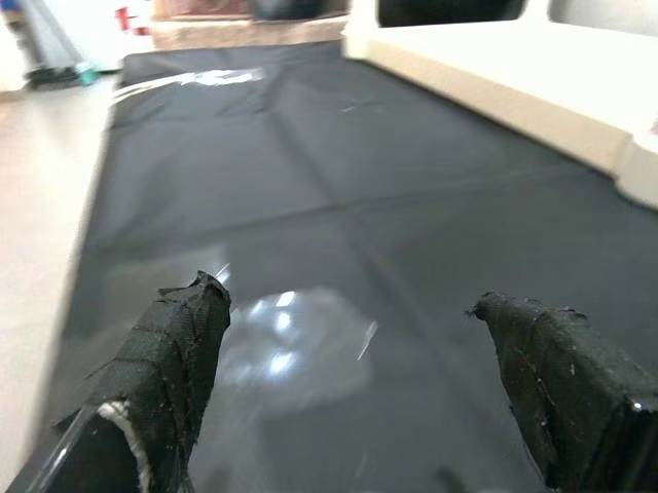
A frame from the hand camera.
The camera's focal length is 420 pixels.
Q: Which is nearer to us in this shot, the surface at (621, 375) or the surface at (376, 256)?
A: surface at (621, 375)
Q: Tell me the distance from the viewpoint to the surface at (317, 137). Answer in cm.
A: 40.0
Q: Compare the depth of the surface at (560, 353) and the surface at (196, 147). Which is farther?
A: surface at (196, 147)
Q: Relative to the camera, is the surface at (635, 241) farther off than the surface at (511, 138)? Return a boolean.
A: False
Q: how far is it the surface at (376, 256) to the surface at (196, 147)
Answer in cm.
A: 22.3
